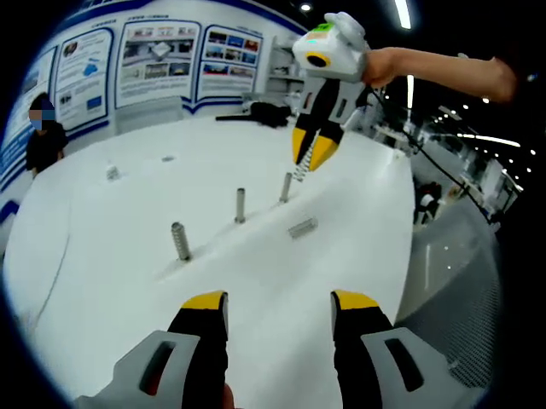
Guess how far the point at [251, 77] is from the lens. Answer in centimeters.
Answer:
213.1
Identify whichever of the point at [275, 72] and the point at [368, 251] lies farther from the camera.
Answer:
point at [275, 72]
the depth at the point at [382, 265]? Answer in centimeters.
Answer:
24.6
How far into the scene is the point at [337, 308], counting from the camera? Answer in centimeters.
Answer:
8.1
